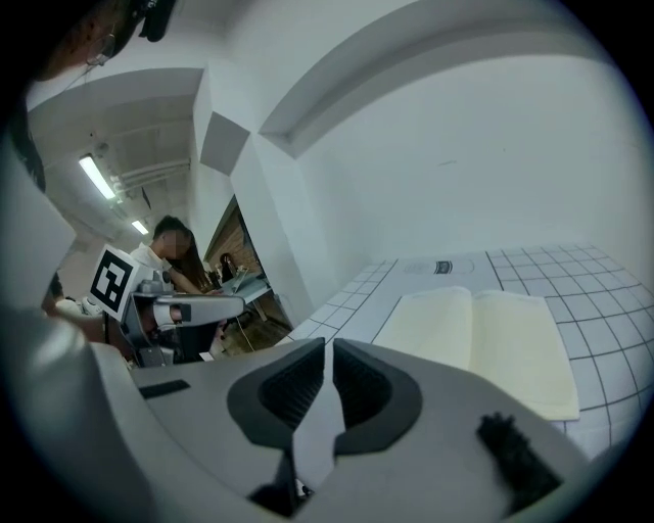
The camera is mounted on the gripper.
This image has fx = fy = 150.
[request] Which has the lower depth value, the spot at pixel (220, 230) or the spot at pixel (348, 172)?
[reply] spot at pixel (348, 172)
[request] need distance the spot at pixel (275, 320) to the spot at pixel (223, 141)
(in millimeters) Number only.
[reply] 1823
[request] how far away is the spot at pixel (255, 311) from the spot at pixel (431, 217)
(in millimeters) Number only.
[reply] 2459
